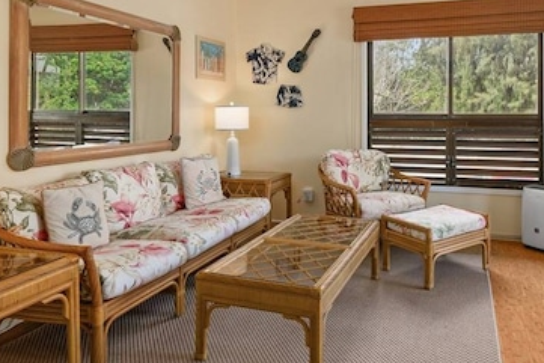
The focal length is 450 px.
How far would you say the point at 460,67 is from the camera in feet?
13.0

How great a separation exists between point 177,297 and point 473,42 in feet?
10.9

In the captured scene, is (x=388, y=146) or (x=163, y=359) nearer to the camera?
(x=163, y=359)

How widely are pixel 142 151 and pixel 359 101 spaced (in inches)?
81.7

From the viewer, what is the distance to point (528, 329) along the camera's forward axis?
2425 millimetres

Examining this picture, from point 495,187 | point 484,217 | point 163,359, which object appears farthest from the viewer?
point 495,187

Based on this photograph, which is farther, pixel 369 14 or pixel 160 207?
pixel 369 14

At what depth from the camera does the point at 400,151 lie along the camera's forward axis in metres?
4.30

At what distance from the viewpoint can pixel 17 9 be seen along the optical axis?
2.73 metres

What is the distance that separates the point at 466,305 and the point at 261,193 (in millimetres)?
1941

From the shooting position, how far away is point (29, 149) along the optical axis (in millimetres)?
2892

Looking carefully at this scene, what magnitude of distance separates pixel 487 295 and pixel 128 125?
9.43ft

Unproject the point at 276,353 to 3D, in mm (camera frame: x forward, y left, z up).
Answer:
(2393, -45, -852)

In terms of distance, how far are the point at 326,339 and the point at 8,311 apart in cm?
143

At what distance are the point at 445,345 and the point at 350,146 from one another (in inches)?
97.8

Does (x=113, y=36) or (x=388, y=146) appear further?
(x=388, y=146)

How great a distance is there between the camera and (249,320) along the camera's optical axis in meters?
2.78

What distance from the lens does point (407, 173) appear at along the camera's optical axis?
428 cm

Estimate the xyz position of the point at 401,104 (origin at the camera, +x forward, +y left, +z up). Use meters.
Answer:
(4.27, -1.31, 0.77)

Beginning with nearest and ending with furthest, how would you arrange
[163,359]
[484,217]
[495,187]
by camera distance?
[163,359] → [484,217] → [495,187]

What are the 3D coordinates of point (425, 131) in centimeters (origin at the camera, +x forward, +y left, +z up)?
(416, -151, 48)

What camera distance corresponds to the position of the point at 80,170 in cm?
326

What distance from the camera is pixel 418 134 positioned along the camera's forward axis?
4200 mm
